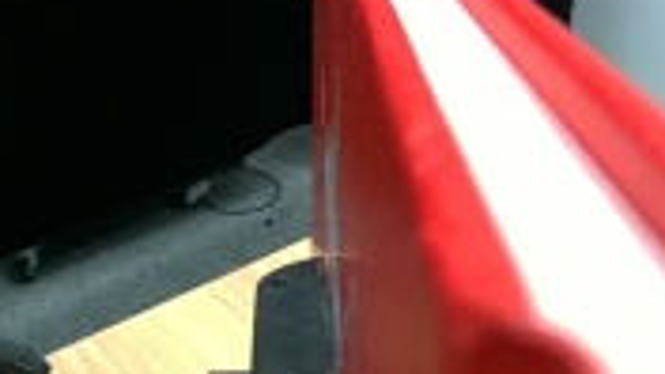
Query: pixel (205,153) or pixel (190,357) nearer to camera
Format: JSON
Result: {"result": "pixel (190,357)"}
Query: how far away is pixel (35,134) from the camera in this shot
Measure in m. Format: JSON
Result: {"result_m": 1.41}
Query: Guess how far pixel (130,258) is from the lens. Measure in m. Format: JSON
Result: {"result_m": 1.68}
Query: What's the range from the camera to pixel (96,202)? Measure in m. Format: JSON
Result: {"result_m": 1.56}
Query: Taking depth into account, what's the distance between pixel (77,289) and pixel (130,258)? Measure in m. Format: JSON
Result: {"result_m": 0.13}
